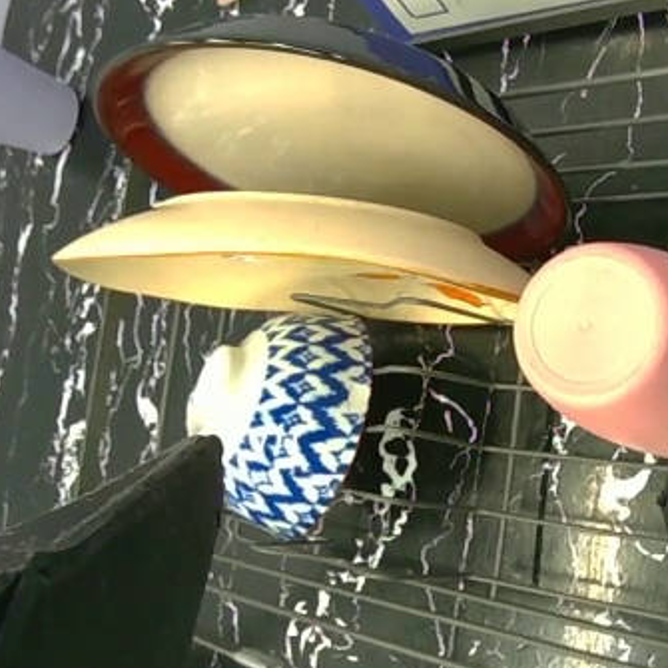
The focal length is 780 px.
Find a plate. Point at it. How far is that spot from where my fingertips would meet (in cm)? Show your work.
Where the fingertips would meet: at (435, 457), depth ≈ 14.9 cm
Plate: at (266, 102), depth ≈ 29.6 cm
Ahead = object depth - fingertip depth = 29.6 - 14.9 = 14.7 cm
Right of the fingertips ≈ -6.6 cm
Down from the fingertips ≈ -11.5 cm
Distance = sqrt(ahead^2 + right^2 + down^2) = sqrt(14.7^2 + (-6.6)^2 + (-11.5)^2) = 19.8 cm
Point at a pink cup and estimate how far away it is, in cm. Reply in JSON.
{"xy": [657, 355], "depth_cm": 22.9}
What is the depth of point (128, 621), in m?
0.11
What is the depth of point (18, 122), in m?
0.61
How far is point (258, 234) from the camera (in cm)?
23.4
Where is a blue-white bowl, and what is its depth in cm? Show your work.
Position in the image: (284, 397)
Opposite edges: (234, 511), (320, 318)
Apparent span = sqrt((320 - 234)^2 + (511 - 318)^2) = 211 px
Physical span ≈ 9.8 cm
Distance = focal length * physical span / apparent span = 780 * 9.8 / 211 = 36.2 cm
